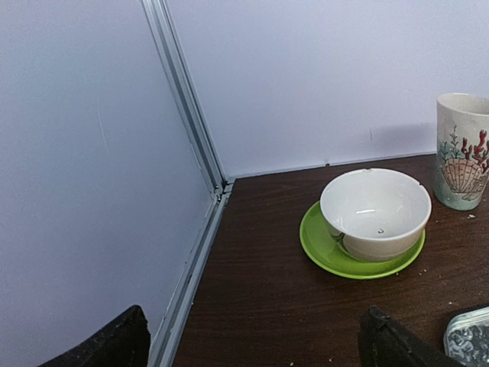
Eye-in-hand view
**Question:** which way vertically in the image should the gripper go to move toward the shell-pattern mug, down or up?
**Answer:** up

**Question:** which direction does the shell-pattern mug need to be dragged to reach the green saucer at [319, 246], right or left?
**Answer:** left

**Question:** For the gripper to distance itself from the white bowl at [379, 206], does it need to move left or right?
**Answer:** left

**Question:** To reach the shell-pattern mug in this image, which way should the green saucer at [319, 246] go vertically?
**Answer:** up

